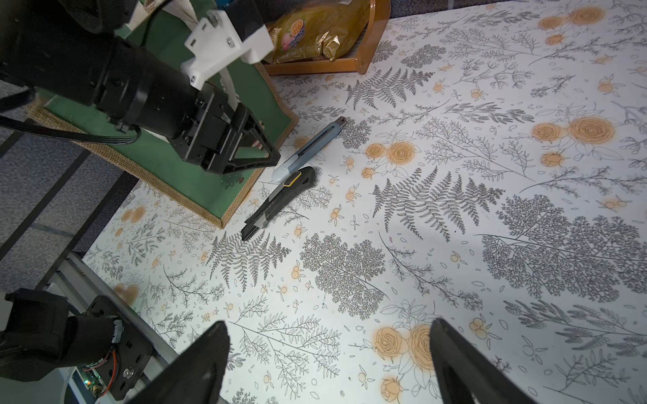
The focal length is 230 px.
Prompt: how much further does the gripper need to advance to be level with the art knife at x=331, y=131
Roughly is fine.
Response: Approximately 35 cm

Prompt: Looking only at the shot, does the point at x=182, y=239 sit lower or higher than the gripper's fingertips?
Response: Higher

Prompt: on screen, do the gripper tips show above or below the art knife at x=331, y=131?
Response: Below

